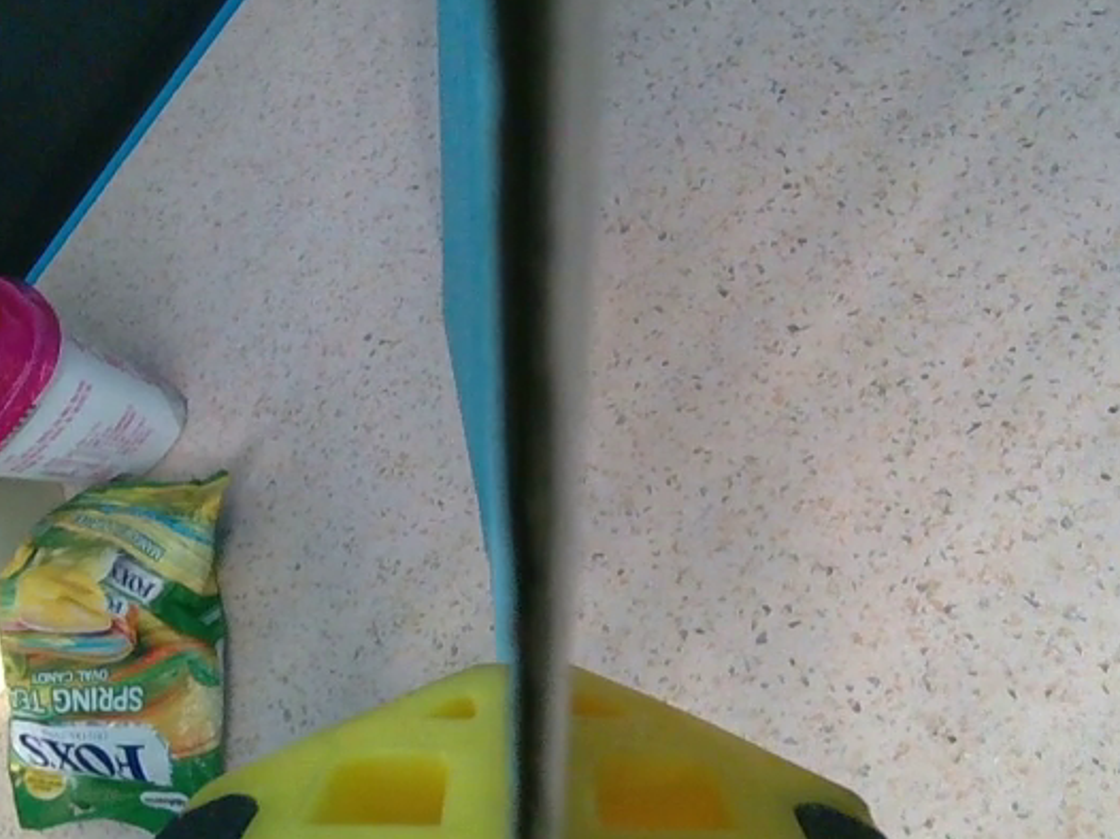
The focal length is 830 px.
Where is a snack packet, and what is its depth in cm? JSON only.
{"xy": [109, 599], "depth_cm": 34.9}
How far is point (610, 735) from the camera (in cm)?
7.3
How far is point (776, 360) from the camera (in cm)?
30.2
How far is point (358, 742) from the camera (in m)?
0.071
